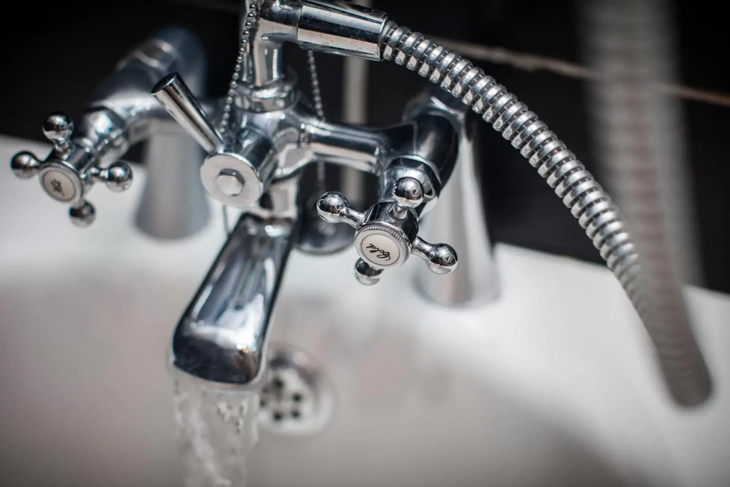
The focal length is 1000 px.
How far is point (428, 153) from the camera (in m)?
0.506
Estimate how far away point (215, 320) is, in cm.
52.8
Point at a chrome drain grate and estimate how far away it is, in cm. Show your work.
Position in the image: (293, 395)
Endpoints: (288, 348), (298, 433)
Size in the image = √((298 - 288)² + (433 - 348)²) = 86 px
Physical size ≈ 5.5 cm
Depth = focal length · physical size / size in the image = 1000 · 5.5 / 86 = 64.0 cm
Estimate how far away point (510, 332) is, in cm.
60.7
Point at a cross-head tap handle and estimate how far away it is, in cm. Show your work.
Position in the image: (387, 231)
Endpoints: (318, 200), (455, 262)
Size in the image = √((455 - 318)² + (262 - 200)²) = 150 px
Physical size ≈ 7.0 cm
Depth = focal length · physical size / size in the image = 1000 · 7.0 / 150 = 46.7 cm
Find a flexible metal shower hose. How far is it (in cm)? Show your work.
Position in the image: (567, 189)
Endpoints: (395, 25), (710, 390)
Size in the image = √((710 - 395)² + (390 - 25)²) = 482 px
Physical size ≈ 22.7 cm
Depth = focal length · physical size / size in the image = 1000 · 22.7 / 482 = 47.1 cm
